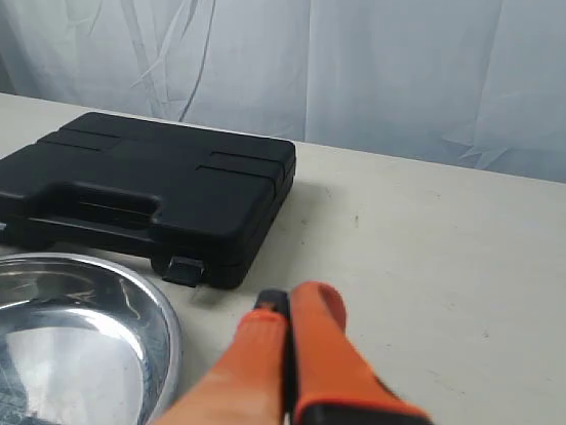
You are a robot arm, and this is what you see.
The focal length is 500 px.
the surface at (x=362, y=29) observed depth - 26 inches
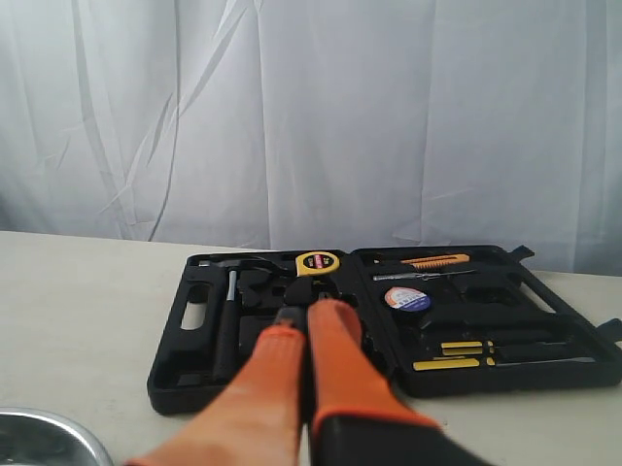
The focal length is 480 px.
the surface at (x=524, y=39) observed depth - 24 inches
